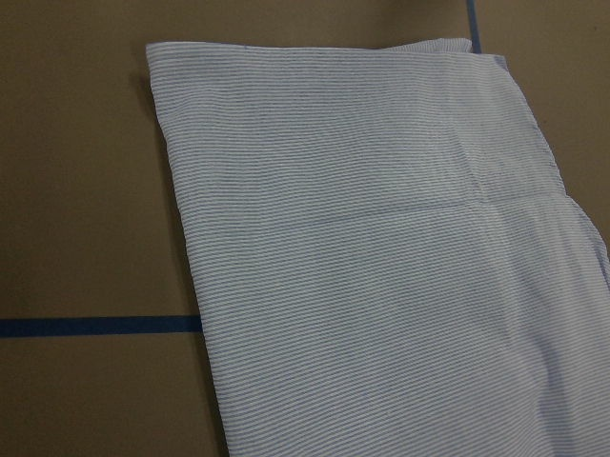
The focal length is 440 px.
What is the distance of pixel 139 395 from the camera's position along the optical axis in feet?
0.82

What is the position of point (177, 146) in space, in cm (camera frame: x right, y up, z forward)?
(-8.1, 5.4, 28.1)

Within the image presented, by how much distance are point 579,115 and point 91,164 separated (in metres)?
0.46

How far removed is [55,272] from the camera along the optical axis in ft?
0.82

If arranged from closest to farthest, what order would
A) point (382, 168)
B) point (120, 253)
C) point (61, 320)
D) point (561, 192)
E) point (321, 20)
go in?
point (61, 320)
point (120, 253)
point (382, 168)
point (321, 20)
point (561, 192)

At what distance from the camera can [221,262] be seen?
27.6 centimetres

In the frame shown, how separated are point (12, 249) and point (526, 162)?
401 millimetres

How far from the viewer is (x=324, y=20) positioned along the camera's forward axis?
1.194 ft

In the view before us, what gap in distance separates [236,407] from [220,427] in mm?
16

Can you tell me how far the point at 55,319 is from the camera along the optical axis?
0.24m

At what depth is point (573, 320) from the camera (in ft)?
1.22

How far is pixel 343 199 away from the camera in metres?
0.31

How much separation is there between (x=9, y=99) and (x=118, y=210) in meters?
0.09

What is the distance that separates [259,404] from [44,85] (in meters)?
0.23

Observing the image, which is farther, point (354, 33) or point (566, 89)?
point (566, 89)

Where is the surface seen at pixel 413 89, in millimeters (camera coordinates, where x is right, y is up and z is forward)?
(91, 119, 373)

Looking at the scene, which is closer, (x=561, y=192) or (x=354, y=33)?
(x=354, y=33)

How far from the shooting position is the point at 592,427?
339mm

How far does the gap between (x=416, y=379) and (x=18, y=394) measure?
0.23m

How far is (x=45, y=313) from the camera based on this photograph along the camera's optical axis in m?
0.24

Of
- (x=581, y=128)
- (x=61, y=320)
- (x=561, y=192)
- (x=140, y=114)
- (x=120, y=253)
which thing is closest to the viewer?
(x=61, y=320)

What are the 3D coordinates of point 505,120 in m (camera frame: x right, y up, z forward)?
(0.182, 0.101, 0.404)

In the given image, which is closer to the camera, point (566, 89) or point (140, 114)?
point (140, 114)
